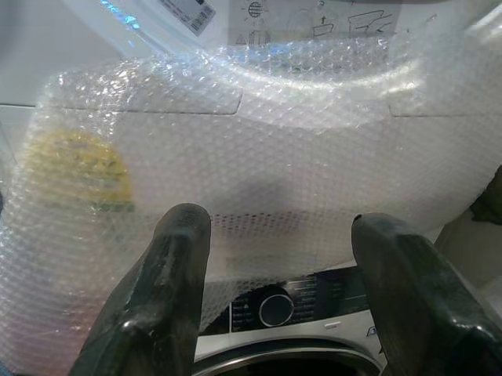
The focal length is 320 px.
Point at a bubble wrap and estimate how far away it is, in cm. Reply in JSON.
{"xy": [292, 139], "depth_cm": 26.9}
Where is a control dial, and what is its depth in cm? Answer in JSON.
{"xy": [276, 307], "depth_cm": 42.5}
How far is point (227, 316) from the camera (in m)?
0.42
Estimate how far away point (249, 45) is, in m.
0.26
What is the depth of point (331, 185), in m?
0.31
